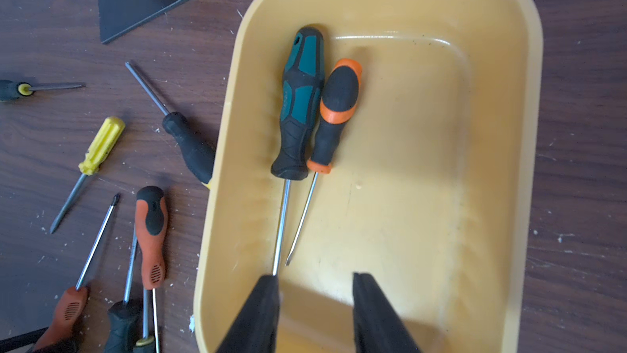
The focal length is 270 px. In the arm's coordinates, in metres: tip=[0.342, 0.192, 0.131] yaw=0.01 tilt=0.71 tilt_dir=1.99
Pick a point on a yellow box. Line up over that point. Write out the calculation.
Yellow box: at (530, 105)
Where the gripper would land: (354, 239)
Error right in the picture ~ 0.091 m
Error up in the picture ~ 0.070 m
Picture right, in the arm's axes = (cos(yaw), sin(yaw)) = (cos(0.01), sin(0.01)) = (1.000, 0.010)
Picture up, in the arm's axes = (-sin(yaw), cos(yaw)) = (-0.010, 1.000)
Move = error right * picture right + error up * picture up = 0.091 * (1.000, 0.010) + 0.070 * (-0.010, 1.000) = (0.090, 0.071) m
Goal = tip + move = (0.342, 0.192) + (0.090, 0.071) = (0.432, 0.263) m
Length of the move = sqrt(0.090**2 + 0.071**2) = 0.115 m
Lined up before the move (within 0.02 m)? 0.115 >= 0.02, so no
